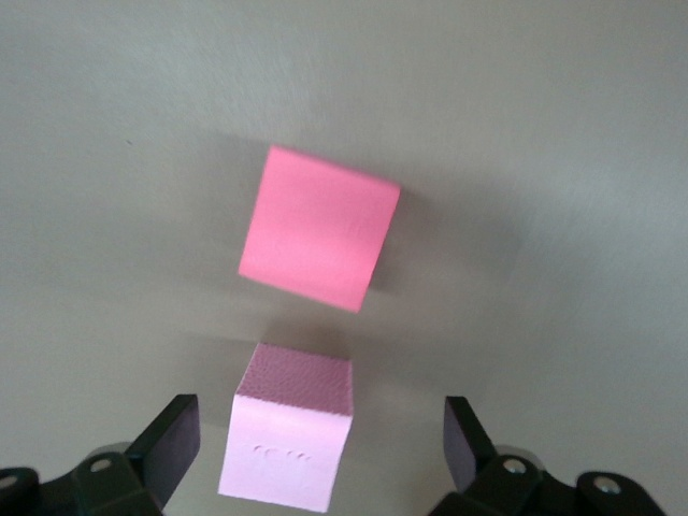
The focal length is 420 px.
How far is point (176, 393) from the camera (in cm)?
27.4
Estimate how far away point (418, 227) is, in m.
0.24
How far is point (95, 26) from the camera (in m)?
0.22
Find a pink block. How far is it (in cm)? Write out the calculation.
Location: (324, 214)
Edges: (296, 292), (336, 165)
Size in pixels = sqrt((336 - 296)**2 + (292 - 165)**2) = 133 px
True size ~ 6.0 cm
Depth = focal length * true size / size in pixels = 420 * 6.0 / 133 = 18.9 cm
